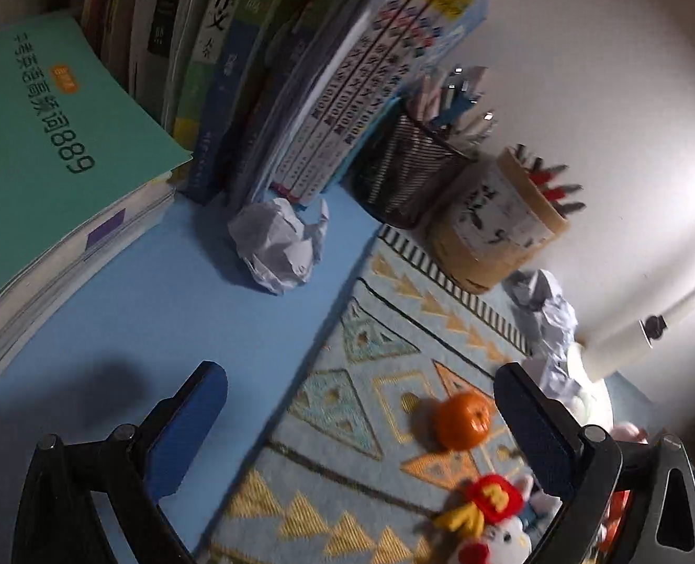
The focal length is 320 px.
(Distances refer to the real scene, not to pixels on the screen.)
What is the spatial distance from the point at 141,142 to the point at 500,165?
264 mm

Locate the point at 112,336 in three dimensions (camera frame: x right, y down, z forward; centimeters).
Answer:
(-11.6, 2.8, 12.6)

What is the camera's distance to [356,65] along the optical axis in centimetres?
15.5

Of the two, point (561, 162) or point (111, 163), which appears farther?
point (561, 162)

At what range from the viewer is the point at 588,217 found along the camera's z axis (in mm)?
289

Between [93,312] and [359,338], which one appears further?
[359,338]

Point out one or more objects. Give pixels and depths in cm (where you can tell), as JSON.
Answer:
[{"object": "crumpled paper ball", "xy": [280, 247], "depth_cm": 17.0}, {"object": "blue desk", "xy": [152, 299], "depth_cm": 14.8}, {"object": "tan pencil holder", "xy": [497, 226], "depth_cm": 25.1}, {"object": "mesh pen cup", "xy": [408, 174]}, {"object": "white plush cat", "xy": [492, 545]}, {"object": "patterned mat", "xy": [361, 341], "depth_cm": 20.4}]

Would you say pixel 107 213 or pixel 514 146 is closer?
pixel 107 213

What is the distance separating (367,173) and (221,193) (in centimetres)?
13.5

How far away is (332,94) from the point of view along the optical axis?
0.172 metres

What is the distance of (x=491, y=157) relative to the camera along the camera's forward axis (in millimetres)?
302

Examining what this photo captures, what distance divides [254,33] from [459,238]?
0.767ft

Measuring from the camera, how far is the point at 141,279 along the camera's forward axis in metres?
0.150

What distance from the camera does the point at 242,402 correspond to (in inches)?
5.68

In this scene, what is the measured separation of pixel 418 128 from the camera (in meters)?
0.237

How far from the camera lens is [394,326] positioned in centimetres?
22.6

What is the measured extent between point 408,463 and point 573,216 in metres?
0.317

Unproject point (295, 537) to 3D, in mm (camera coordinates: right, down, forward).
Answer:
(-25, 121, 115)
